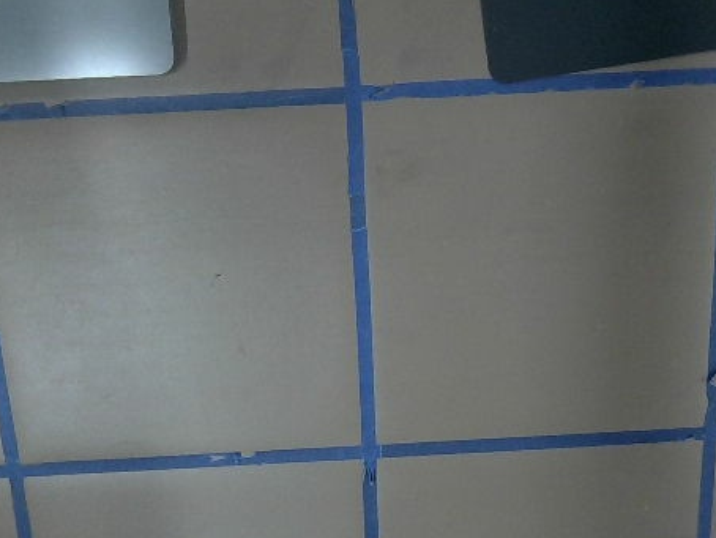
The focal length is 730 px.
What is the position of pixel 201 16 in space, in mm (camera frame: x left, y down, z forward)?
(95, -153, 454)

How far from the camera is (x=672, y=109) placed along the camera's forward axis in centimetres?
46.6

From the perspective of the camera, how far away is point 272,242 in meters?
0.480

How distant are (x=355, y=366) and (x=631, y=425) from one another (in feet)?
0.647

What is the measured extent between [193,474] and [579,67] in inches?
14.66

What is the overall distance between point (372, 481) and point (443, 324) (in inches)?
4.88

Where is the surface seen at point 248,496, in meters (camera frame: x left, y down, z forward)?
(0.077, 0.160, 0.512)

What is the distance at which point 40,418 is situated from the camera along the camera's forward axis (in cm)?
50.1

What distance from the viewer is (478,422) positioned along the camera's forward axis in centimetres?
50.4

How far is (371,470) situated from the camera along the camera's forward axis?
509mm

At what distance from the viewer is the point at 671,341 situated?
494 millimetres

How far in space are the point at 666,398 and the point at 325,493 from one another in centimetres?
24.6

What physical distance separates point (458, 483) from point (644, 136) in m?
0.265

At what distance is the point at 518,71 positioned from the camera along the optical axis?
461 millimetres

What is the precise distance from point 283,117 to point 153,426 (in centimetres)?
22.7

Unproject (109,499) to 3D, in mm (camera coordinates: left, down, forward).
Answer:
(174, 162, 512)

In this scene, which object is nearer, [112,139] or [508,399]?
[112,139]

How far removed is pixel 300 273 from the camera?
1.586 ft

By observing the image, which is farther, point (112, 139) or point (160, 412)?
point (160, 412)

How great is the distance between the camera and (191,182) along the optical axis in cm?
47.2

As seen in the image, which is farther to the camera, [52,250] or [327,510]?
[327,510]
